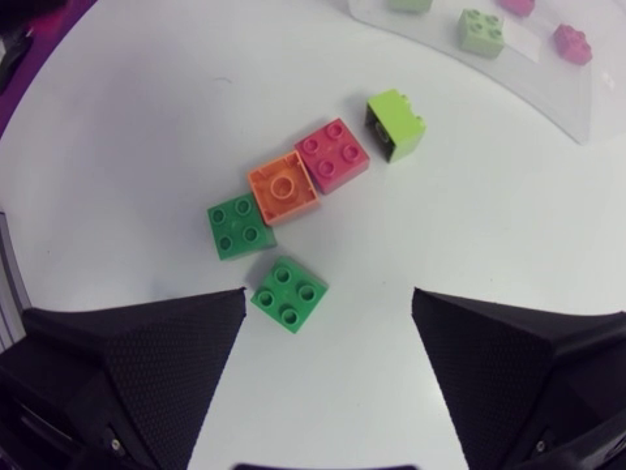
- What distance is the spot at (115, 243) from the camera at?
- 19.6 cm
- In this image, is the orange brick located at (282, 189) over 41 cm away from the camera? (yes/no)
- No
- Which of the pink brick located at (333, 156) and the spot at (270, 62) is at the greater distance from the camera?
- The spot at (270, 62)
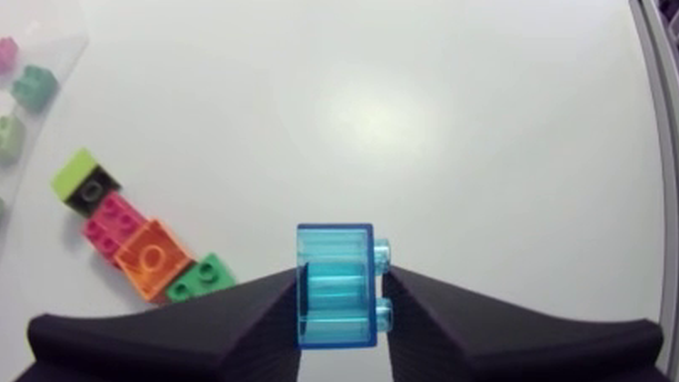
- What distance is the translucent blue brick located at (334, 286) from the camera at?
- 9.7 cm
- In this image, is the green brick located at (201, 278) over 7.5 cm away from the camera? (yes/no)
- Yes
- Which of the spot at (229, 44) and the spot at (273, 160) is at the greater distance from the camera?
- The spot at (229, 44)
